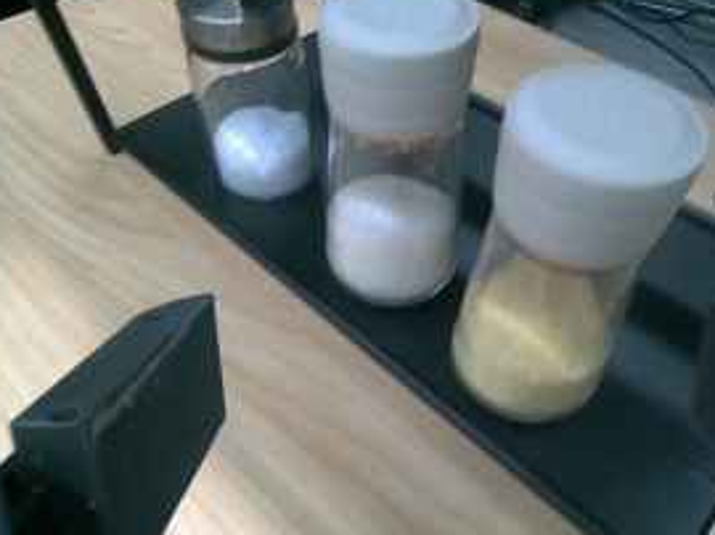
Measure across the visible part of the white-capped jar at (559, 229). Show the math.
Physical span ~ 13.3 cm
Edges: (480, 401), (633, 72)
Span in pixels = sqrt((633 - 480)**2 + (401 - 72)**2) = 363 px
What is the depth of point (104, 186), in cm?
33.5
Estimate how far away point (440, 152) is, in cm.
21.4
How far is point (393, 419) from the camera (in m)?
0.250
